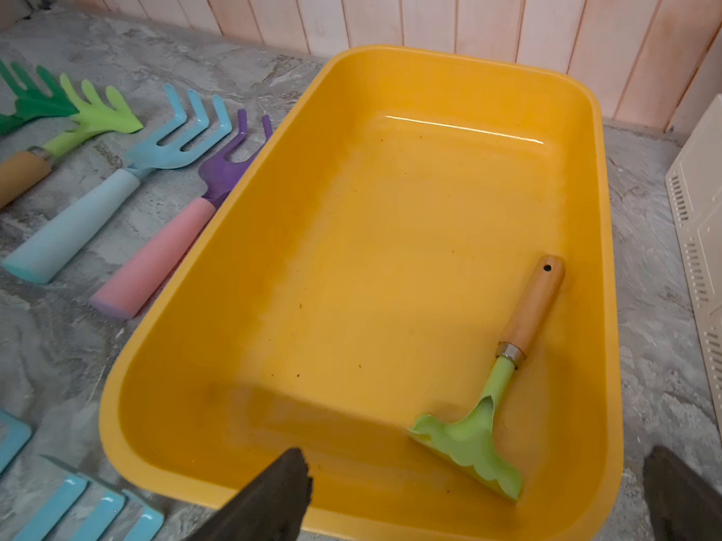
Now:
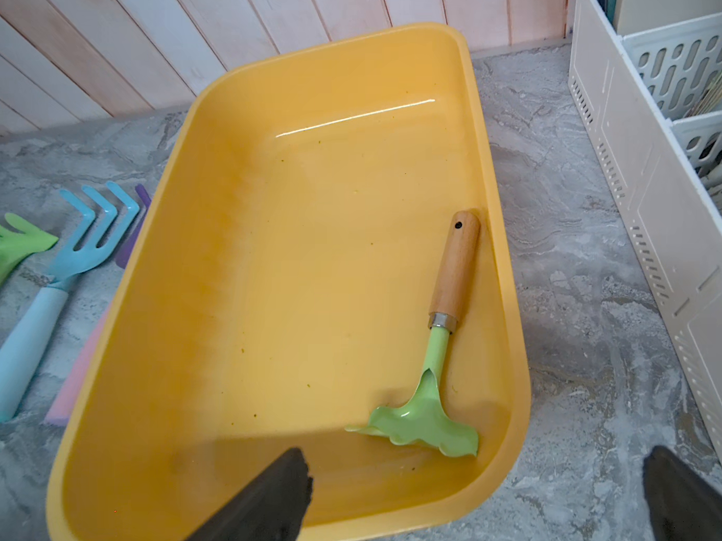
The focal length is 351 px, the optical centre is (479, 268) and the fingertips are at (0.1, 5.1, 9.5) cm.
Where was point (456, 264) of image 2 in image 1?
[538, 304]
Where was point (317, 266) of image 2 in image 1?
[394, 253]
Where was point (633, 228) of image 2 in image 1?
[708, 334]
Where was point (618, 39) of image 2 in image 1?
out of view
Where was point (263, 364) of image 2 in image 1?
[317, 327]
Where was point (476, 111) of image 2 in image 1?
[602, 175]
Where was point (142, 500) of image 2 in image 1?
[178, 421]
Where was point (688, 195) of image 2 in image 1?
out of view
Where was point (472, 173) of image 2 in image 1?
[564, 223]
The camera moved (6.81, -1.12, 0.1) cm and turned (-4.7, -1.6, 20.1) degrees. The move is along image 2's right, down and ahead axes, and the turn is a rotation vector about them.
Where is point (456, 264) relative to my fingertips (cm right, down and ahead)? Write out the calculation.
Same point in image 1: (538, 304)
Lens distortion: small
Corrected for the turn = (538, 304) rotated by (4.7, 1.6, -20.1) degrees = (552, 252)
Disparity in x = 552 - 456 = 96 px
Pixels from centre = 552 - 479 = 73 px
Depth = (focal length * move right - pixels from centre * move ahead) / disparity = (351 * 6.81 - 73 * 0.1) / 96 = (2390.31 - 7.3) / 96 = 2383.01 / 96 = 24.8 cm
Right of the camera = (x - centre x) * depth / focal length = (456 - 479) * 24.8 / 351 = -1.6 cm
Down from the camera = (y - centre y) * depth / focal length = (264 - 268) * 24.8 / 351 = -0.3 cm
Offset = (right, down, depth) - fingertips = (-1.6, -0.3, 24.8) - (0.1, 5.1, 9.5) = (-1.7, -5.4, 15.3) cm
Between the fingers? no
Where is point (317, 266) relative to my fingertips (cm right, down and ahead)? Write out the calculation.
Same point in image 1: (394, 253)
Lens distortion: small
Corrected for the turn = (394, 253) rotated by (4.7, 1.6, -20.1) degrees = (399, 253)
Disparity in x = 399 - 317 = 82 px
Pixels from centre = 399 - 479 = -80 px
Depth = (focal length * move right - pixels from centre * move ahead) / disparity = (351 * 6.81 - (-80) * 0.1) / 82 = (2390.31 - (-8)) / 82 = 2398.31 / 82 = 29.2 cm
Right of the camera = (x - centre x) * depth / focal length = (317 - 479) * 29.2 / 351 = -13.5 cm
Down from the camera = (y - centre y) * depth / focal length = (266 - 268) * 29.2 / 351 = -0.2 cm
Offset = (right, down, depth) - fingertips = (-13.5, -0.2, 29.2) - (0.1, 5.1, 9.5) = (-13.6, -5.3, 19.7) cm
Between the fingers? no
